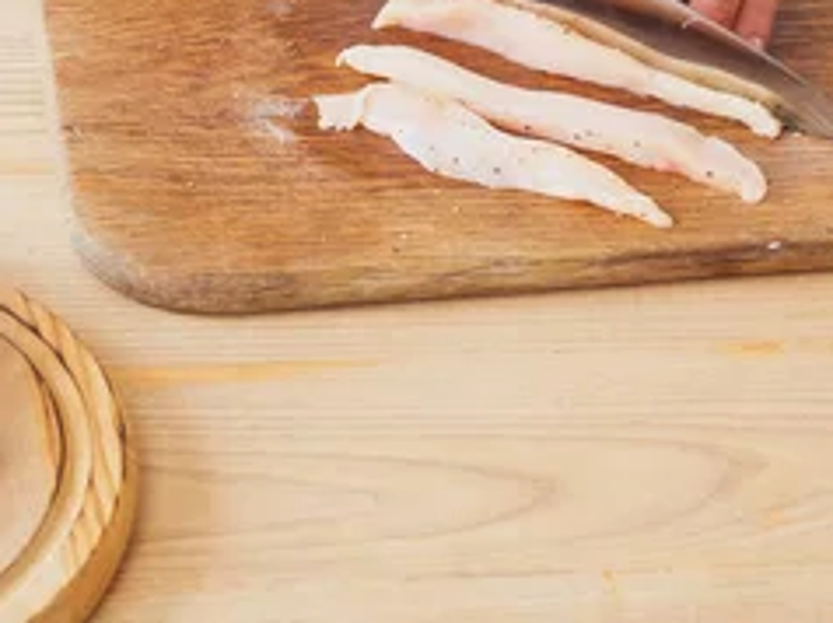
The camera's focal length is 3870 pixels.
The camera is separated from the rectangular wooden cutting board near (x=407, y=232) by 1.3 m.
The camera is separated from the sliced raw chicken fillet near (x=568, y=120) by 1.4 m.
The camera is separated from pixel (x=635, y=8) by 1.4 m.
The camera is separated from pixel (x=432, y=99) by 1.4 m.
